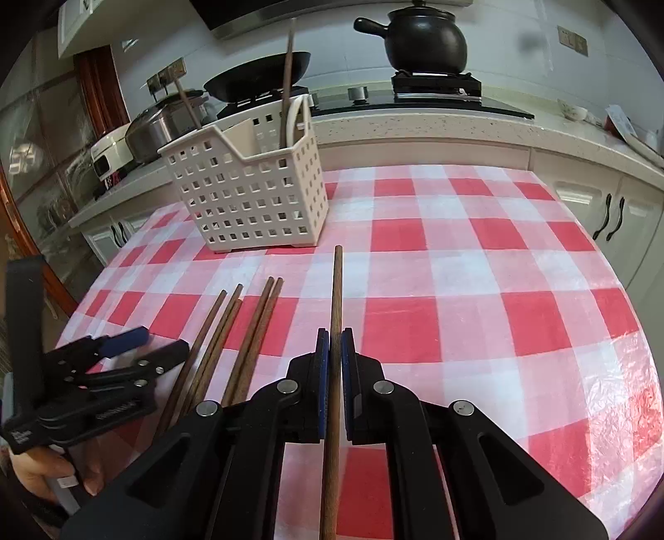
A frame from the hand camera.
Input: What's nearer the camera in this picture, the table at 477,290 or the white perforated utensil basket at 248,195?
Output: the table
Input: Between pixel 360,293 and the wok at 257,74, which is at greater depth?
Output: the wok at 257,74
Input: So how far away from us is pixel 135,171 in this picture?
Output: 65.9 cm
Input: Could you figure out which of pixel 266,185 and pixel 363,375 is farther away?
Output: pixel 266,185
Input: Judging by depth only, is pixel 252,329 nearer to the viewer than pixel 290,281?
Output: yes
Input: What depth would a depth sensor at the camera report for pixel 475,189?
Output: 30.4 cm
